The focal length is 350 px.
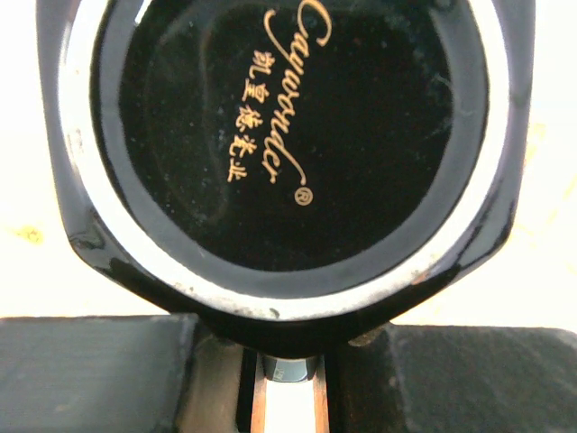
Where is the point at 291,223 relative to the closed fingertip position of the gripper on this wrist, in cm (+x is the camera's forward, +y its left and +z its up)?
(-7.3, 0.0, 1.8)

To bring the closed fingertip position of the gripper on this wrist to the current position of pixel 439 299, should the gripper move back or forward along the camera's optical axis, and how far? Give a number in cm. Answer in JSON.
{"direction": "forward", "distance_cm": 14.0}

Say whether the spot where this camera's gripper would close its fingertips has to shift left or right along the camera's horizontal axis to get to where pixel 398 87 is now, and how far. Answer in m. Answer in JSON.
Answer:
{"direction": "right", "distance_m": 0.022}

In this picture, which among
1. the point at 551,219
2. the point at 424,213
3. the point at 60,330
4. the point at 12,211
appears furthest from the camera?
the point at 551,219

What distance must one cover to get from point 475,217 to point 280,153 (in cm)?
4.2

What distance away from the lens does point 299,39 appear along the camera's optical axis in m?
0.073

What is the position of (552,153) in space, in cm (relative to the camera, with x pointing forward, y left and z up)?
(26.8, -19.9, 5.1)

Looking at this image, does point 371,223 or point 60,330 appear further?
point 371,223

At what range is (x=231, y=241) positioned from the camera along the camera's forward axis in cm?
7.6

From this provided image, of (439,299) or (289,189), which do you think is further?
(439,299)

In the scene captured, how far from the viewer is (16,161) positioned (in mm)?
220

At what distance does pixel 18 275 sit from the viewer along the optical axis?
23.9 centimetres

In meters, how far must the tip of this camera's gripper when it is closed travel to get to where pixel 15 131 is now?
0.198

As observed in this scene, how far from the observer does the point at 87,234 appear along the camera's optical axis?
0.072m

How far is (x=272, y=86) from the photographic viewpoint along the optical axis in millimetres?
75

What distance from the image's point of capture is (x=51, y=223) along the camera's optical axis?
0.233m

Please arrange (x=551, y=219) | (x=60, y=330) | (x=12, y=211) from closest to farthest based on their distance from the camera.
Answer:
(x=60, y=330)
(x=12, y=211)
(x=551, y=219)

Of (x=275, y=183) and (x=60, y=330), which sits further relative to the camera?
(x=275, y=183)

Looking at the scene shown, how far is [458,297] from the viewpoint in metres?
0.291

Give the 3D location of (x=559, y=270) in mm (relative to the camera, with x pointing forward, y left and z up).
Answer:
(298, -227, -43)

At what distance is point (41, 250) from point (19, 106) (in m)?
0.093

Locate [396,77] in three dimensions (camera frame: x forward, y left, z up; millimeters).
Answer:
(73, -21, 30)

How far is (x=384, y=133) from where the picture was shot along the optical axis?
74 millimetres

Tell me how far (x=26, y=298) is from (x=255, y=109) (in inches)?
10.16

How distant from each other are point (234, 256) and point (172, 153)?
0.085 feet

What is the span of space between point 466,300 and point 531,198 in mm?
97
